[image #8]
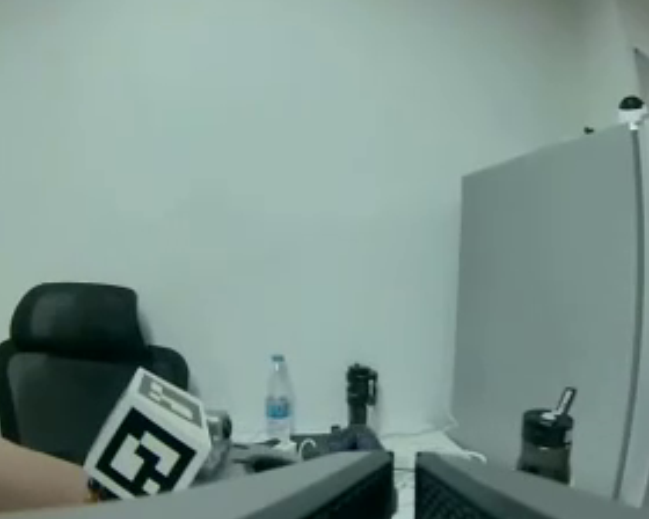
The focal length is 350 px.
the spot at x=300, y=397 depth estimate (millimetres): 931
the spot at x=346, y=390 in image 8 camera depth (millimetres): 919
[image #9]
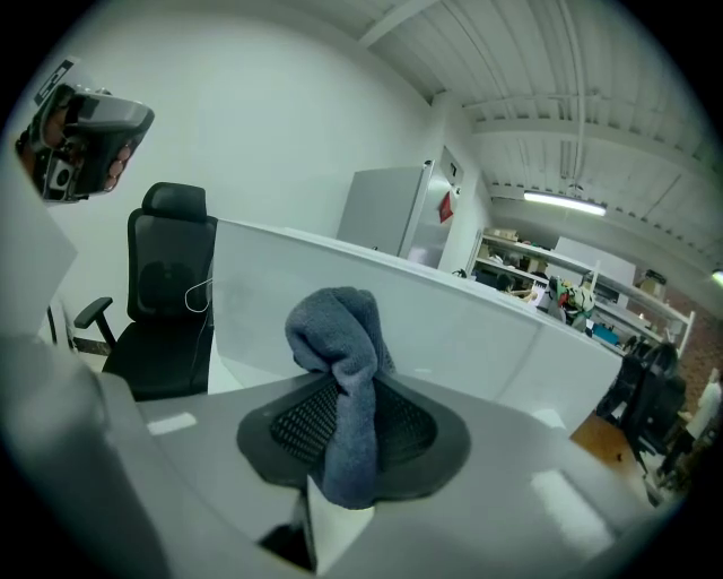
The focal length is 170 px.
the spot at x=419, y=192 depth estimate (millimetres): 721
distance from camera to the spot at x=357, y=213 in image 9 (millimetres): 989
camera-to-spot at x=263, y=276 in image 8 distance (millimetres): 940
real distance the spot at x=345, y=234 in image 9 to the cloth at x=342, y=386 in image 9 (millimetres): 1048
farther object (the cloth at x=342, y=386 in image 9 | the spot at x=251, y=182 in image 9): spot at x=251, y=182 in image 9
